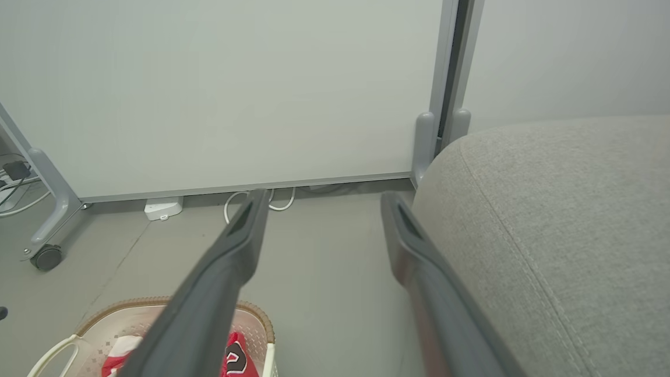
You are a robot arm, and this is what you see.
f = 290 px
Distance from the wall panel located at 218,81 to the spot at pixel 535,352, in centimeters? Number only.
63
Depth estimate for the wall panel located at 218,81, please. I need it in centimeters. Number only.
58
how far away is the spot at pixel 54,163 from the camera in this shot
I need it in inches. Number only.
27
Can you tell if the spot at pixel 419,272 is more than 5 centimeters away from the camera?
Yes.
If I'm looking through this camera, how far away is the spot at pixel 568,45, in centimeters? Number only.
55
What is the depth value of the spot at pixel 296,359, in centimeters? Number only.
48
